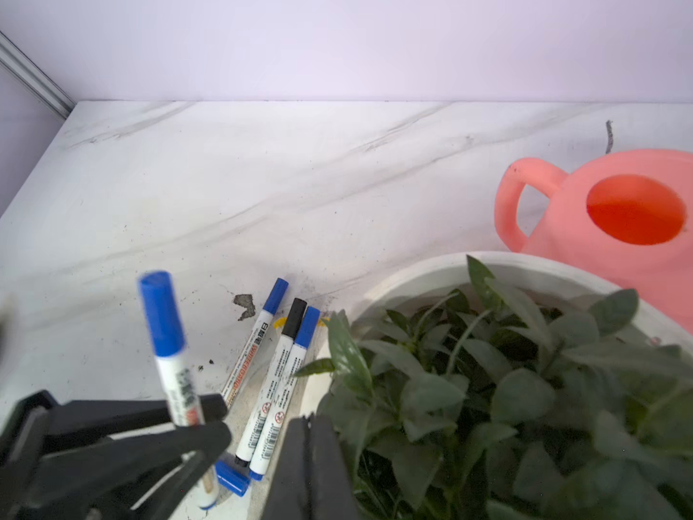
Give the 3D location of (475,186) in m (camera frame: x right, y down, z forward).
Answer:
(0.124, -0.068, 0.337)

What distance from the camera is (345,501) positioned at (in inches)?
2.56

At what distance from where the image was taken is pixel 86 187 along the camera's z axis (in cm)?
46.4

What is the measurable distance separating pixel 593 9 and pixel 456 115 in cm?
12.5

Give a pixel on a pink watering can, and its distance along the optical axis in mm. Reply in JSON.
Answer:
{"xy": [651, 249], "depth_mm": 176}

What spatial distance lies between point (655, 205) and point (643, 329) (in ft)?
0.297

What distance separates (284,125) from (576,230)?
348mm

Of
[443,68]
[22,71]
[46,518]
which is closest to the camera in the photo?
[46,518]

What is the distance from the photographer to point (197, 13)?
14.09 inches

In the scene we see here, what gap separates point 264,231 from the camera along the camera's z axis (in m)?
0.365

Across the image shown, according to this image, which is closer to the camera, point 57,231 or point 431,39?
point 431,39

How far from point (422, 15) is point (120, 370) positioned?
0.460 metres

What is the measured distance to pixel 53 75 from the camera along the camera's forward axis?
52.1 cm

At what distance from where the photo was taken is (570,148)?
13.12 inches

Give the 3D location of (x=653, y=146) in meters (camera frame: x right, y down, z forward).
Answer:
(0.267, -0.094, 0.319)

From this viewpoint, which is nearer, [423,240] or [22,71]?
[423,240]

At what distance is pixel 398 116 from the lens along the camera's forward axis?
0.388m

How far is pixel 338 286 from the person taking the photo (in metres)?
0.324
